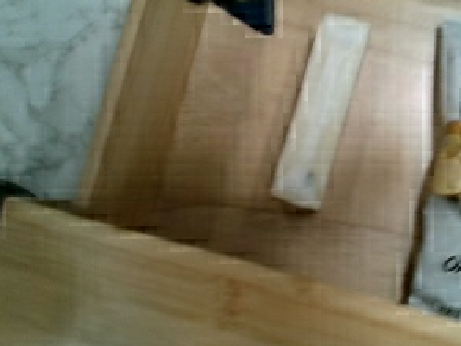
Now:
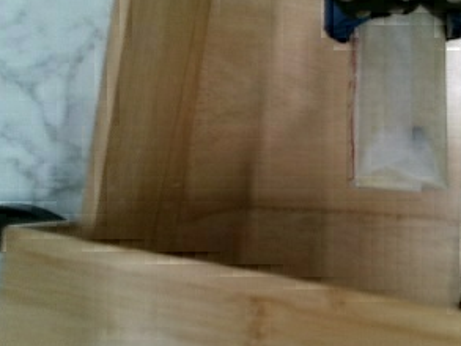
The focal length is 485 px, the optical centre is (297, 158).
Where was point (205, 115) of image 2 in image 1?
[189, 117]
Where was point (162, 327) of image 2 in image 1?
[146, 300]
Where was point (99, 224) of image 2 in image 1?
[92, 205]
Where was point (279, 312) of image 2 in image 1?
[250, 294]
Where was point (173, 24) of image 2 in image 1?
[174, 33]
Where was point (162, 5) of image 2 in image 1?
[168, 16]
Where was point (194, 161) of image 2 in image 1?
[174, 157]
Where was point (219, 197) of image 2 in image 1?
[194, 192]
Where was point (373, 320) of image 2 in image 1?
[328, 306]
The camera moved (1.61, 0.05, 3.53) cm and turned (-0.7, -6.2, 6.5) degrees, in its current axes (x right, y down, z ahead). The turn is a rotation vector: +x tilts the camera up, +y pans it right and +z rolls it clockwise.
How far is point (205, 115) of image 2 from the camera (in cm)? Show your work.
Same point in image 1: (189, 117)
Lens distortion: small
Without the rotation = (189, 117) rotated by (0.7, 6.2, -6.5) degrees = (239, 121)
Shift in x = 239 - 205 = 34 px
Pixels from centre = 239 - 297 = -58 px
Depth = (focal length * move right - pixels from centre * move ahead) / shift = (485 * 1.61 - (-58) * 3.53) / 34 = (780.85 - (-204.74)) / 34 = 985.59 / 34 = 29.0 cm
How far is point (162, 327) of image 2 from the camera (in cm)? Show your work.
Same point in image 1: (146, 300)
Lens distortion: small
Without the rotation = (146, 300) rotated by (0.7, 6.2, -6.5) degrees = (218, 303)
Shift in x = 218 - 162 = 56 px
Pixels from centre = 218 - 297 = -79 px
Depth = (focal length * move right - pixels from centre * move ahead) / shift = (485 * 1.61 - (-79) * 3.53) / 56 = (780.85 - (-278.87)) / 56 = 1059.72 / 56 = 18.9 cm
